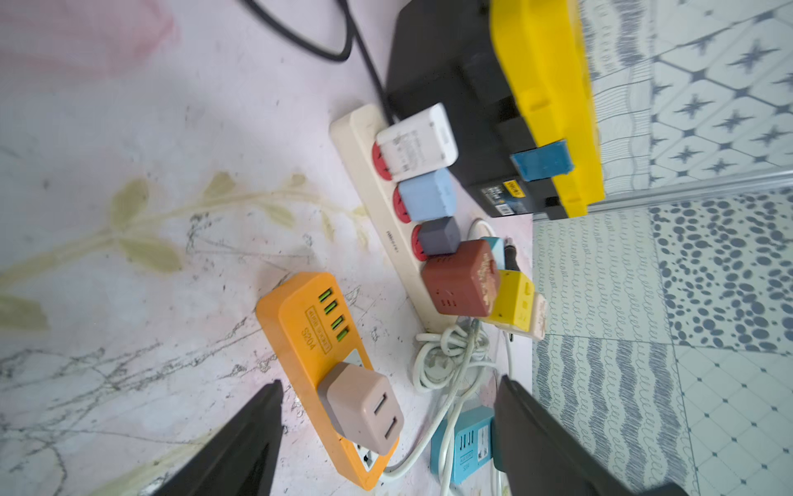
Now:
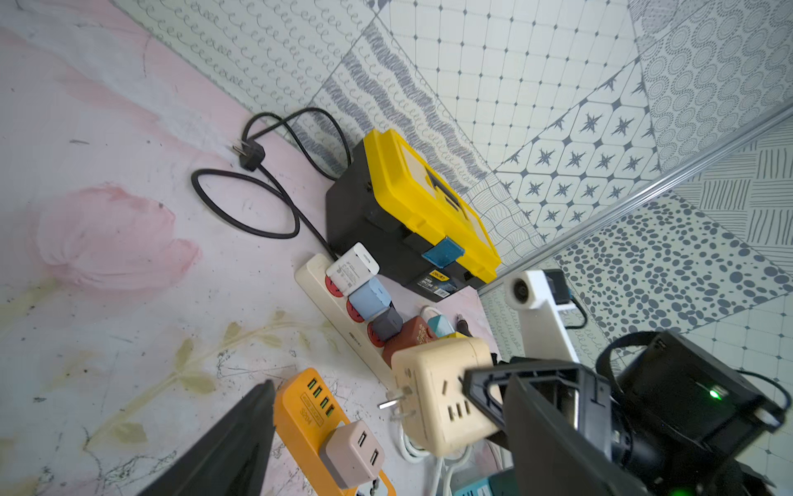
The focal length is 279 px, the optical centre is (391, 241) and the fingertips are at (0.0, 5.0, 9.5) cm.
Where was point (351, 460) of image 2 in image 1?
[359, 425]
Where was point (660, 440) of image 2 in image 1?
out of view
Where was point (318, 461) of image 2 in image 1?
[316, 398]
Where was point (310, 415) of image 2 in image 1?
[315, 337]
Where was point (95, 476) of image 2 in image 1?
out of view
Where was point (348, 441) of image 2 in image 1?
[361, 404]
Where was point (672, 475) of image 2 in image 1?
out of view
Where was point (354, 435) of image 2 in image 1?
[371, 396]
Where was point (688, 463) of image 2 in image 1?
out of view
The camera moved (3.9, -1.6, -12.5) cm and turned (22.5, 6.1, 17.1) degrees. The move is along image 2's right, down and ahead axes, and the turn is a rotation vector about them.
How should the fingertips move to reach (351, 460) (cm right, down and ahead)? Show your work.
Same point in image 1: (359, 425)
Lens distortion: small
With the camera's turn undone = (359, 425) rotated by (-22.5, -6.1, -17.1) degrees = (411, 663)
Shift in y = 663 − 460 = 203 px
Pixels from centre = 663 − 241 = 422 px
Depth = (focal length × move down − pixels from centre × move ahead) / shift = (279 × (-1.6) − 422 × (-12.5)) / 203 = (-446.4 − (-5275)) / 203 = 4828.6 / 203 = 23.8 cm
Right of the camera ≈ -3.4 cm
Down from the camera ≈ 17.6 cm
From the fingertips = (right, down, depth) − fingertips = (-3.4, 17.6, 23.8) − (0.0, 5.0, 9.5) = (-3.4, 12.6, 14.3) cm
Between the fingers? no
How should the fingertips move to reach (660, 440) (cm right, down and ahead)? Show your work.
Same point in image 1: out of view, so can't triangulate
Estimated depth ≈ 21.1 cm
Right of the camera ≈ 20.5 cm
Down from the camera ≈ 14.2 cm
From the fingertips = (right, down, depth) − fingertips = (20.5, 14.2, 21.1) − (0.0, 5.0, 9.5) = (20.5, 9.2, 11.6) cm
Between the fingers? no
